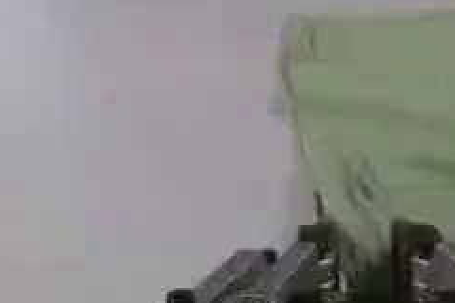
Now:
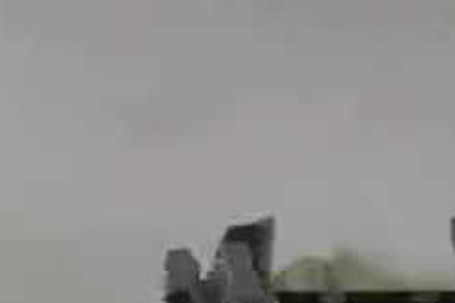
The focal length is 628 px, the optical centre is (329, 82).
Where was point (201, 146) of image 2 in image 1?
[277, 41]
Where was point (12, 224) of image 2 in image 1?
[152, 100]
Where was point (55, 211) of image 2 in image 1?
[180, 90]
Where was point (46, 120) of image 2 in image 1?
[160, 38]
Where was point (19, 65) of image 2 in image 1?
[131, 5]
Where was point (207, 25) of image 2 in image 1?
out of view
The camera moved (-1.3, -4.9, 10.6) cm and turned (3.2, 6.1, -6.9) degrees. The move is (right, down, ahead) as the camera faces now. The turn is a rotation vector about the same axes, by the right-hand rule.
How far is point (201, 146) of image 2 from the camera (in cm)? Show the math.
Same point in image 1: (277, 41)
Lens distortion: small
Without the rotation = (277, 41) rotated by (-3.2, -6.1, 6.9) degrees = (212, 66)
Shift in y = 66 - 146 = -80 px
Pixels from centre = 66 - 82 = -16 px
Depth = (focal length × move down - pixels from centre × move ahead) / shift = (628 × (-4.9) - (-16) × 10.6) / (-80) = (-3077.2 - (-169.6)) / (-80) = -2907.6 / (-80) = 36.3 cm
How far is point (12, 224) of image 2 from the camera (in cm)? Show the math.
Same point in image 1: (152, 100)
Lens distortion: small
Without the rotation = (152, 100) rotated by (-3.2, -6.1, 6.9) degrees = (74, 110)
Shift in y = 110 - 224 = -114 px
Pixels from centre = 110 - 82 = 28 px
Depth = (focal length × move down - pixels from centre × move ahead) / shift = (628 × (-4.9) - 28 × 10.6) / (-114) = (-3077.2 - 296.8) / (-114) = -3374 / (-114) = 29.6 cm
